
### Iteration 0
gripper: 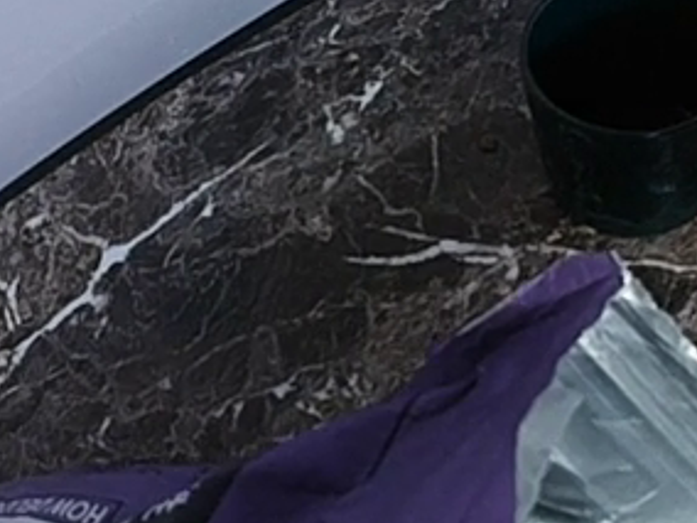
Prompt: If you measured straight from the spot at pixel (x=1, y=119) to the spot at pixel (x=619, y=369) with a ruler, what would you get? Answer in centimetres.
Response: Roughly 43.0cm.


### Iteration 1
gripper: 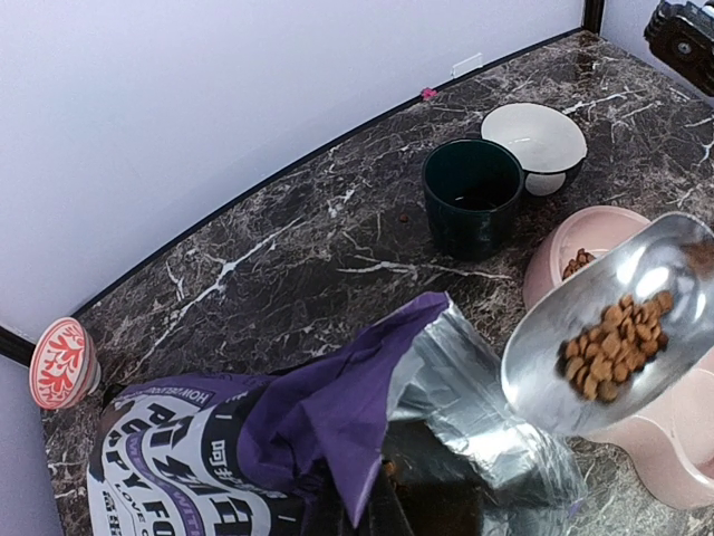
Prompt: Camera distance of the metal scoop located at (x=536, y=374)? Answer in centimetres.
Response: Roughly 11.8cm.

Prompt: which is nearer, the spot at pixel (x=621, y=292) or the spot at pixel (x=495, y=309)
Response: The spot at pixel (x=621, y=292).

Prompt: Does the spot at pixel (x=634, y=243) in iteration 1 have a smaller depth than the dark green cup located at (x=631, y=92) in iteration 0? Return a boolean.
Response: True


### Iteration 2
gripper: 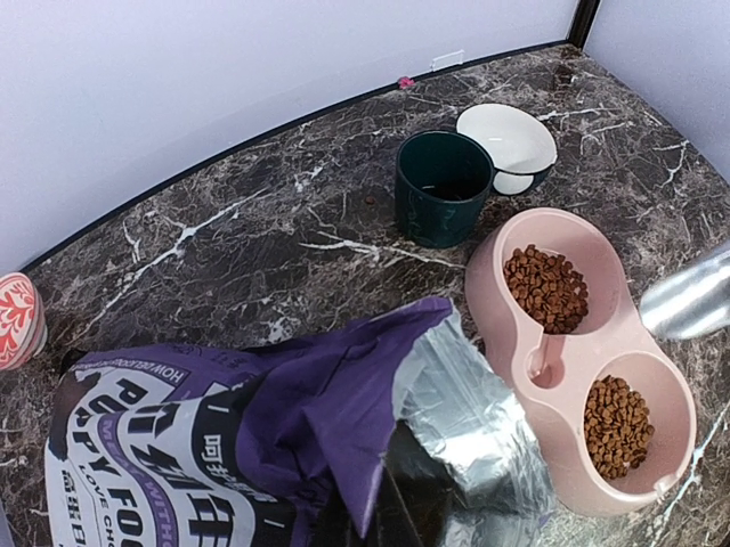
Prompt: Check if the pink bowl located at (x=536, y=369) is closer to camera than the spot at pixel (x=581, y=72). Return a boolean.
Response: True

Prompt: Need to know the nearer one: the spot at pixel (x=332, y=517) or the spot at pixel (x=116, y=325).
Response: The spot at pixel (x=332, y=517).


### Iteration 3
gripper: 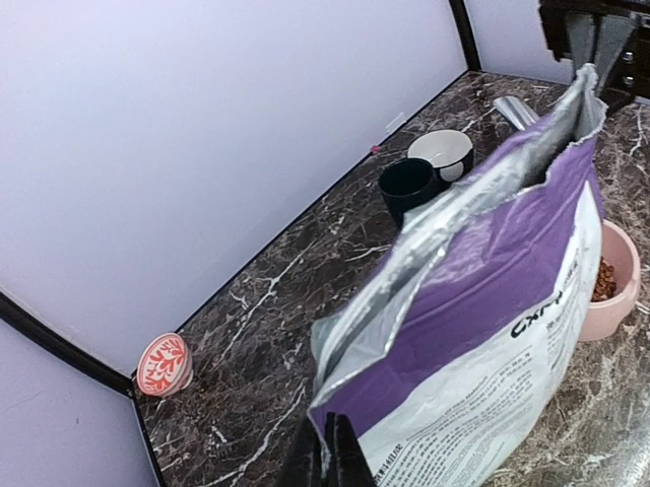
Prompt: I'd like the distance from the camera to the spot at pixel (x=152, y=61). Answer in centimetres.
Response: Roughly 45.5cm.

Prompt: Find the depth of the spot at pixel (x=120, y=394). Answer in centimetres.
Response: Roughly 60.1cm.

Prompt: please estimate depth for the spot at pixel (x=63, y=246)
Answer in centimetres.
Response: Roughly 47.9cm.

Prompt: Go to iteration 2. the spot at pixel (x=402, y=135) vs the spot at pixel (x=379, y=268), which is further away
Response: The spot at pixel (x=402, y=135).

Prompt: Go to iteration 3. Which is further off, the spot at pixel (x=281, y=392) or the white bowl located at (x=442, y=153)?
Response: The white bowl located at (x=442, y=153).

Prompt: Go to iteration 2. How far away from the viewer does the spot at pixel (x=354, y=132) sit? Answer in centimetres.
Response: Roughly 46.8cm.

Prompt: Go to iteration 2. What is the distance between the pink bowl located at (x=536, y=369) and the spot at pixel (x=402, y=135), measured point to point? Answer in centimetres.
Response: Roughly 31.9cm.

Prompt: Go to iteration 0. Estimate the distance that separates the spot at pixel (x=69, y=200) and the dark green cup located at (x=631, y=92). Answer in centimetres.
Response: Roughly 31.1cm.

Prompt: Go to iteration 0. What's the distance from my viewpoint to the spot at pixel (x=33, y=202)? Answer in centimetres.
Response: Roughly 47.6cm.

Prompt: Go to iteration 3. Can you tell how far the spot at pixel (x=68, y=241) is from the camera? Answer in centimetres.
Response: Roughly 48.2cm.

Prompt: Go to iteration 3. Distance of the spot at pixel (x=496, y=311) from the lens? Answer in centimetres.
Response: Roughly 11.8cm.

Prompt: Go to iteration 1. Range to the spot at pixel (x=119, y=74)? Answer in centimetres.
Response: Roughly 31.1cm.

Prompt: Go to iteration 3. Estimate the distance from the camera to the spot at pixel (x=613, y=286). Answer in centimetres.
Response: Roughly 31.8cm.

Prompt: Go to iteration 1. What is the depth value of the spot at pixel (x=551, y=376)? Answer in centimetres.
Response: Roughly 11.7cm.

